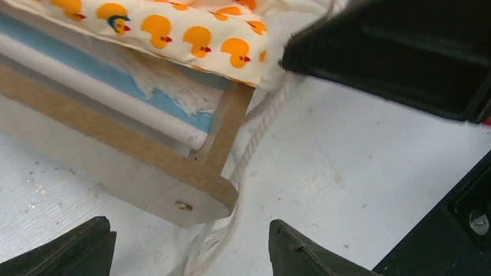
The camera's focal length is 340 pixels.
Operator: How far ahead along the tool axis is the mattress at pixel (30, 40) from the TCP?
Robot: 11.0cm
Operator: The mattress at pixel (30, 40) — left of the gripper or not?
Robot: yes
